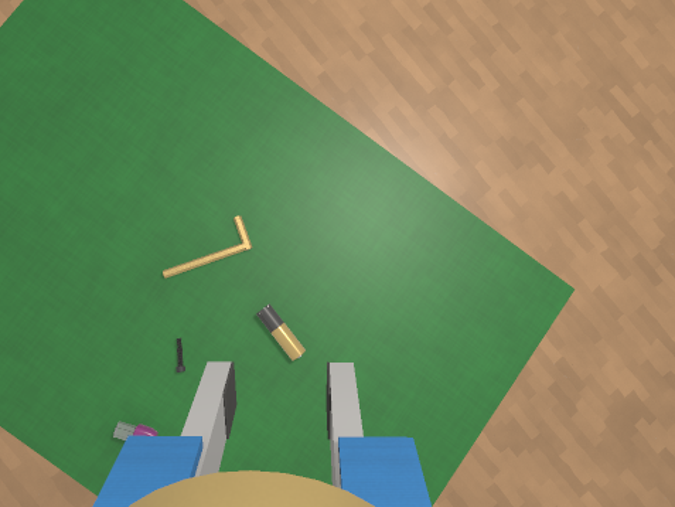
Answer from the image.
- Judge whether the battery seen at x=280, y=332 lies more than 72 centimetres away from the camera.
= no
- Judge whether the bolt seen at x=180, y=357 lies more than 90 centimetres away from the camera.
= no
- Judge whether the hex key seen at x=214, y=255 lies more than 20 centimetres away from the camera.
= yes
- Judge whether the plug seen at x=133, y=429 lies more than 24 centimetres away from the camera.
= yes
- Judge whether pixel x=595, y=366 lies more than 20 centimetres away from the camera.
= yes
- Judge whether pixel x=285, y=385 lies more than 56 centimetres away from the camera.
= no
